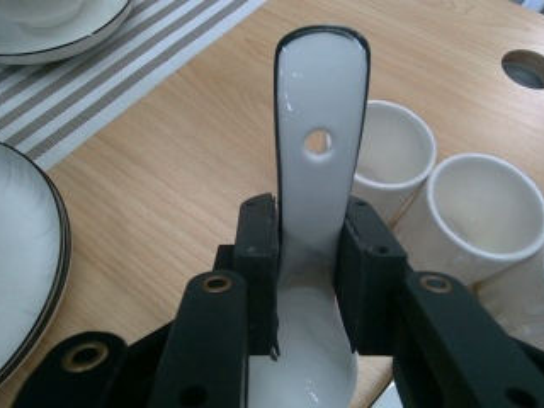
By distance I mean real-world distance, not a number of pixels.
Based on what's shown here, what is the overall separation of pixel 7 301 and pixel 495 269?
0.273 metres

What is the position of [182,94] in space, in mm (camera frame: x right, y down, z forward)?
(-75, -92, 308)

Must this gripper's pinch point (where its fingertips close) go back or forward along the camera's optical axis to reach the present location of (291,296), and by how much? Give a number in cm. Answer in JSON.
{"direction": "back", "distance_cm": 1.9}

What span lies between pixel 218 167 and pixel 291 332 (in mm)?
199

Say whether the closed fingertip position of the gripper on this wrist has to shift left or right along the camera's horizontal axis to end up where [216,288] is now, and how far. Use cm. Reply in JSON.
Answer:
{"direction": "left", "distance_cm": 1.8}

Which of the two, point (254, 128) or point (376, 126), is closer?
point (376, 126)

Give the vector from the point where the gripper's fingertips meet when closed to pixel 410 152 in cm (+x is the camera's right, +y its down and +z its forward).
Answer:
(7.7, -4.0, 11.3)

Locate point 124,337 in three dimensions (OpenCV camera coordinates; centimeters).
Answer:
(-8.8, 8.0, 22.0)

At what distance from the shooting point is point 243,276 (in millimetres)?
74

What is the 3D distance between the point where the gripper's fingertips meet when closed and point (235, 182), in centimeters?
16.4

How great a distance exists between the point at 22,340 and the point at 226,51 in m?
0.269

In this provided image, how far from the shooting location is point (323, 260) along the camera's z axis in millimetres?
92

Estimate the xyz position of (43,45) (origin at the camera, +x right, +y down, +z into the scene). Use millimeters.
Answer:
(-205, -142, 325)

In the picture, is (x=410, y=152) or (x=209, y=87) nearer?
(x=410, y=152)

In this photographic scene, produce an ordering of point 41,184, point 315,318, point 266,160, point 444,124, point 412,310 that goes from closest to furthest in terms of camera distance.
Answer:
point 412,310, point 315,318, point 41,184, point 266,160, point 444,124

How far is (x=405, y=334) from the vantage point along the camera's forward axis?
0.234 ft

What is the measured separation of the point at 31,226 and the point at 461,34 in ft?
1.306

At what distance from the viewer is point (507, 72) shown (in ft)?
1.105

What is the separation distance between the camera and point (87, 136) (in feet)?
0.937

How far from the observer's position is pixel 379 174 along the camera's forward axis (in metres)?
0.262

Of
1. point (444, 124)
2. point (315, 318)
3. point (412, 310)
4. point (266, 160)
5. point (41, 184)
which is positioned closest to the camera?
point (412, 310)

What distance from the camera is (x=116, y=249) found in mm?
245

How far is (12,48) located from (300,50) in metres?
0.359

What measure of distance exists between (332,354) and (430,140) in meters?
0.158

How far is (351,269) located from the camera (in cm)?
8.2

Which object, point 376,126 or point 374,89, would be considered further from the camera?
point 374,89

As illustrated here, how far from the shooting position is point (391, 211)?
223 millimetres
